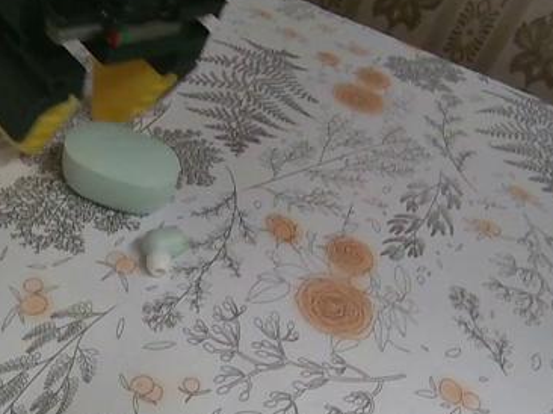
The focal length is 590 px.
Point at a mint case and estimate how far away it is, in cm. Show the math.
Location: (121, 173)
Endpoints: (62, 155), (177, 179)
Apparent size = √((177 - 62)² + (179 - 155)²) = 117 px
Physical size ≈ 5.8 cm
Distance = focal length × physical size / apparent size = 590 × 5.8 / 117 = 29.2 cm
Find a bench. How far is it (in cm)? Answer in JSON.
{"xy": [522, 322], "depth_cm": 30.7}
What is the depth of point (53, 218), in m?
0.292
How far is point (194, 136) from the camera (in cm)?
36.2
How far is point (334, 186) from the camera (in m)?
0.356
